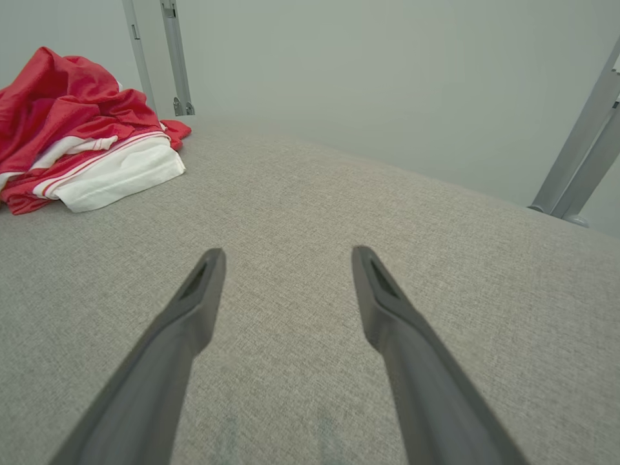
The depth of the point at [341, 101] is 29 in.
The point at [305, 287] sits 9 in from the camera.
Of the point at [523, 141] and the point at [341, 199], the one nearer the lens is the point at [341, 199].
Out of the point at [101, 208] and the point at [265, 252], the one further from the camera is the point at [101, 208].
